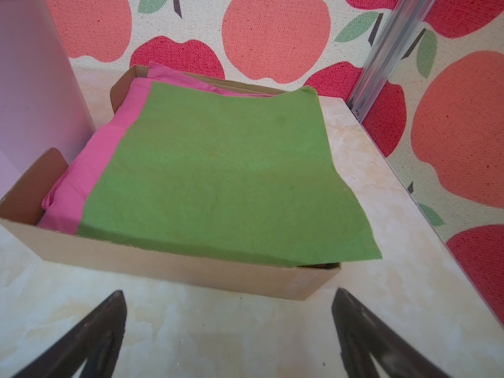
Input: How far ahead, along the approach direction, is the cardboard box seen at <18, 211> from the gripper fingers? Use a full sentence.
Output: The remaining forward travel before the fingers are even with the cardboard box seen at <18, 211> is 4.8 centimeters.
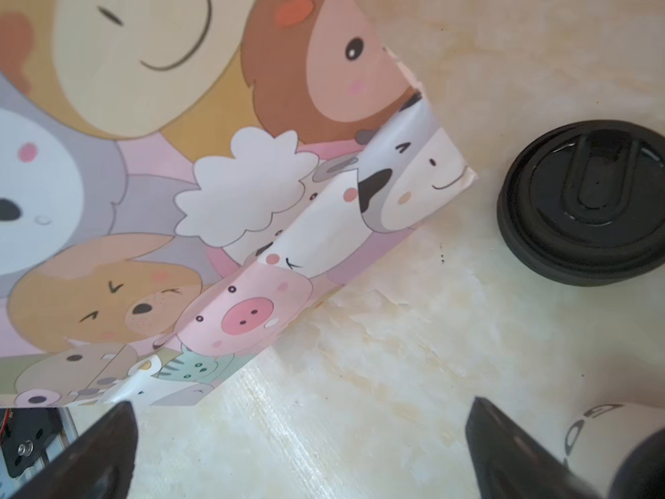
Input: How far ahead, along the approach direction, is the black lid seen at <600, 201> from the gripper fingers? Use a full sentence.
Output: The remaining forward travel before the fingers are even with the black lid seen at <600, 201> is 10.4 centimeters.
